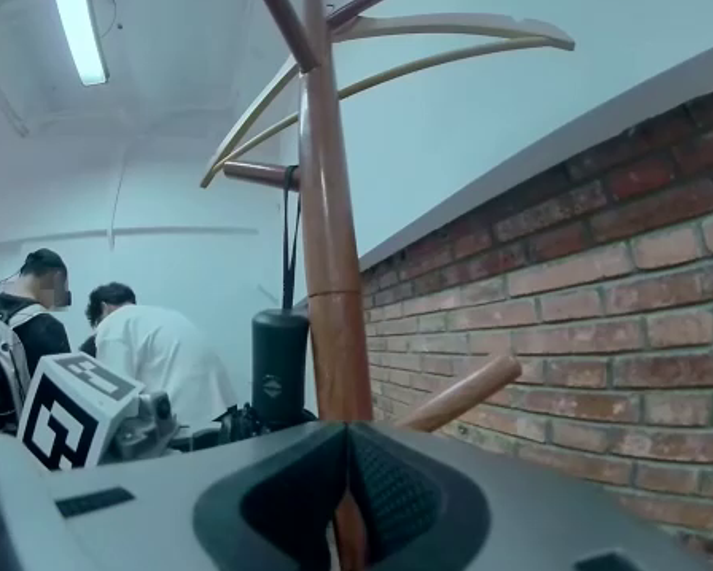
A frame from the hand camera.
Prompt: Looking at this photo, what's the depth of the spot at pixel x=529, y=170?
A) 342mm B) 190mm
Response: A

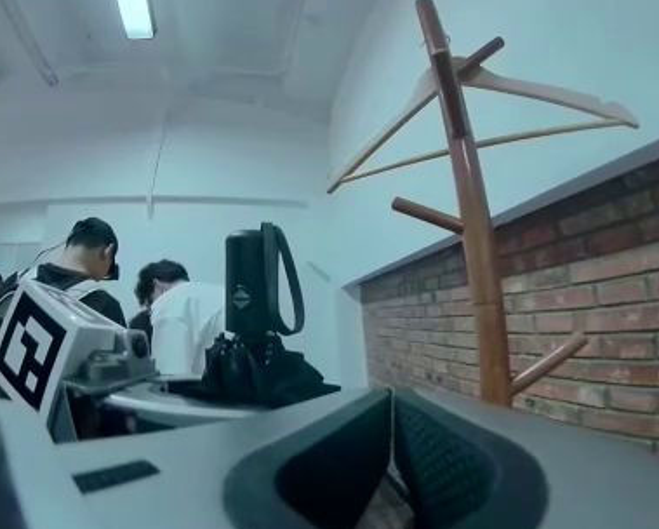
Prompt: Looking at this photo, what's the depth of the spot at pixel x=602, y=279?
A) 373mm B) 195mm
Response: A

